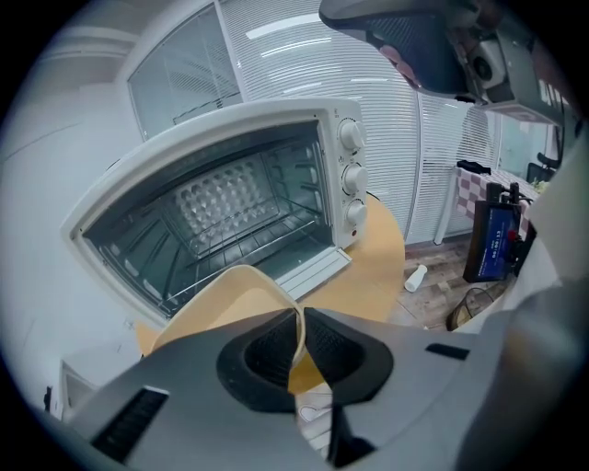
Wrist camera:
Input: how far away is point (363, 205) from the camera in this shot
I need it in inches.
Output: 8.2
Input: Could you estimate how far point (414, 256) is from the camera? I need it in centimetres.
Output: 105.2
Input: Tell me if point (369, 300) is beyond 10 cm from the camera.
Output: yes
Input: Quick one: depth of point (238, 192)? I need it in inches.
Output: 13.6
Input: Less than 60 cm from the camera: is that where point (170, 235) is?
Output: yes
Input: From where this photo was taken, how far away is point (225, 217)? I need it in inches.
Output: 13.8
